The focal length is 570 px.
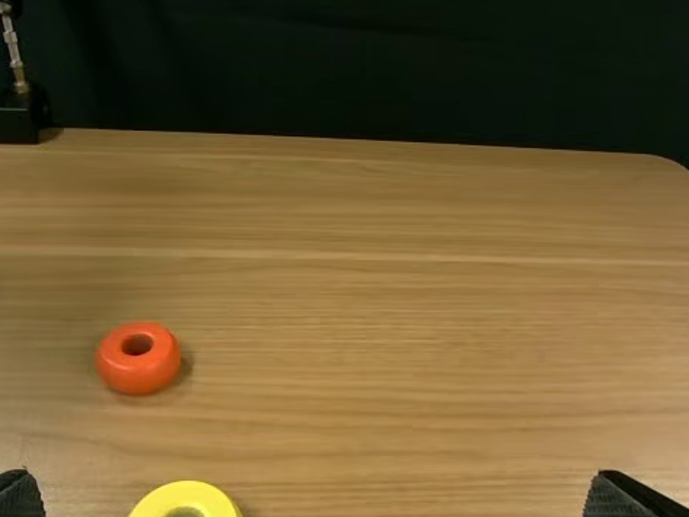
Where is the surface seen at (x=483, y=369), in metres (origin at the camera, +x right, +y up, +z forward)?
(0.081, -0.066, 0.333)

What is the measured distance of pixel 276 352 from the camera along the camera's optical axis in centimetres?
32.7

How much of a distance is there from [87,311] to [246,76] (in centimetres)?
43.7

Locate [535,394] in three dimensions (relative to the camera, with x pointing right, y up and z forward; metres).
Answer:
(0.108, -0.077, 0.322)

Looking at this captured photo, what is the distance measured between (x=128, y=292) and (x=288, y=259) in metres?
0.115

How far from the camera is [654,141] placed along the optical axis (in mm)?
753

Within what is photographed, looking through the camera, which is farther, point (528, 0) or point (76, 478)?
point (528, 0)

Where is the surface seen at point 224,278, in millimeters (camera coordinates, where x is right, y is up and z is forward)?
(-82, -14, 384)

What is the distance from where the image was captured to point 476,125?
733 millimetres

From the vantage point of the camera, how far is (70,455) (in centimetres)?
25.1

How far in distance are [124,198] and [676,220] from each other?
0.491 metres

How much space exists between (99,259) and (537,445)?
0.303 m

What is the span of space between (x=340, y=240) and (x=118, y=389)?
0.210 m

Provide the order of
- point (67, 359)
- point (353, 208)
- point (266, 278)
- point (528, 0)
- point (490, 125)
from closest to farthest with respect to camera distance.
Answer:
point (67, 359)
point (266, 278)
point (353, 208)
point (528, 0)
point (490, 125)

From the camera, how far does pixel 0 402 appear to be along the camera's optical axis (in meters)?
0.272

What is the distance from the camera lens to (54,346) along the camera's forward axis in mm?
310

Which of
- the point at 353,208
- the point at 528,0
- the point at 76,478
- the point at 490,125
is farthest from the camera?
the point at 490,125

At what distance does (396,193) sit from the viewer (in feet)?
1.707

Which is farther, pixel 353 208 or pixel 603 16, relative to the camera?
pixel 603 16

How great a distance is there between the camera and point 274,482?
0.252 meters

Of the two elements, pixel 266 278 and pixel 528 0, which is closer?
pixel 266 278

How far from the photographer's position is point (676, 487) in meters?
0.277

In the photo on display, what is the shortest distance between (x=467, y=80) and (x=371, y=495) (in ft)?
1.877
